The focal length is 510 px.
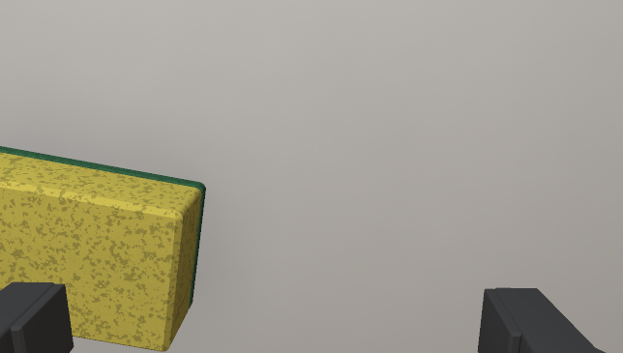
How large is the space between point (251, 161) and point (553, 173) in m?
0.126

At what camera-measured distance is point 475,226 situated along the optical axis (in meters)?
0.217

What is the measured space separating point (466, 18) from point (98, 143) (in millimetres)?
158

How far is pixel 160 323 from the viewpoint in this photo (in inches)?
7.84

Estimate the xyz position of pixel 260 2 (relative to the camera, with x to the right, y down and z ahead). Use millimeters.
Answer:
(-19, -67, 193)

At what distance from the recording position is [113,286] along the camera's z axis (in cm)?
19.5

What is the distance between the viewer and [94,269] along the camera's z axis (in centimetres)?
19.3

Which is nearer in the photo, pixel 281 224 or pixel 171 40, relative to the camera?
pixel 171 40

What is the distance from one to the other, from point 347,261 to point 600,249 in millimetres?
109

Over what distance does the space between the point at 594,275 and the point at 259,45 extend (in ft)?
0.572

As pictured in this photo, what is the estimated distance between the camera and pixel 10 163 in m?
0.201

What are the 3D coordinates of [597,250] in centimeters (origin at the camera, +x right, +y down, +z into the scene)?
(12.4, 3.2, 21.7)

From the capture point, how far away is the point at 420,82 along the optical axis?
0.199m

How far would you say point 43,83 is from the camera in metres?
0.209

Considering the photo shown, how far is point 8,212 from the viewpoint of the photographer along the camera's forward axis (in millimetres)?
188
